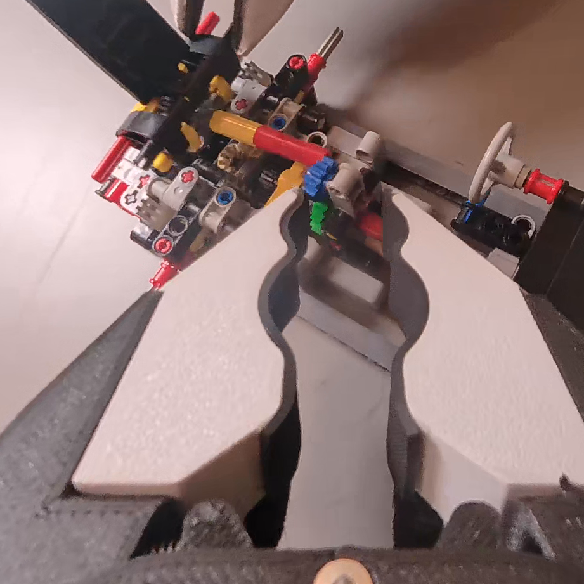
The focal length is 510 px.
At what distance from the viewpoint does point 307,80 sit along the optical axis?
6.89 inches

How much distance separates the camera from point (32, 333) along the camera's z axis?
20.7 cm

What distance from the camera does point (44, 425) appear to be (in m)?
0.08

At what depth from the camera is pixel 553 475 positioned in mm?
64

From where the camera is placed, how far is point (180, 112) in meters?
0.15

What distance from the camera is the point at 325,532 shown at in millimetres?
165

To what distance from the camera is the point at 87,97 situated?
23.2 cm
